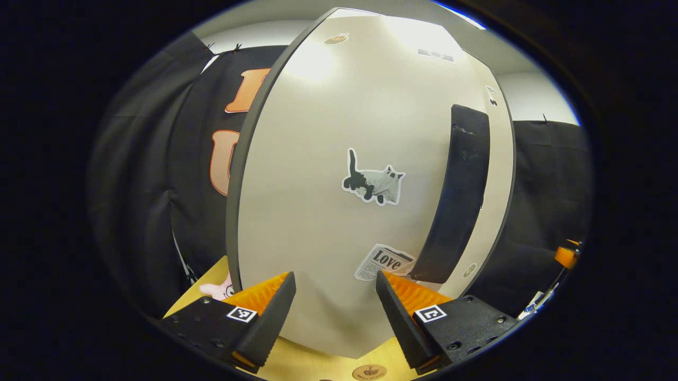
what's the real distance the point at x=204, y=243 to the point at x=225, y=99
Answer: 739 millimeters
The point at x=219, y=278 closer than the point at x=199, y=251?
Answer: Yes
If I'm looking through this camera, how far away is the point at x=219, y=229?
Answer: 570 millimeters
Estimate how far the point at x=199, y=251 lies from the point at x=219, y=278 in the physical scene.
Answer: 256 millimeters
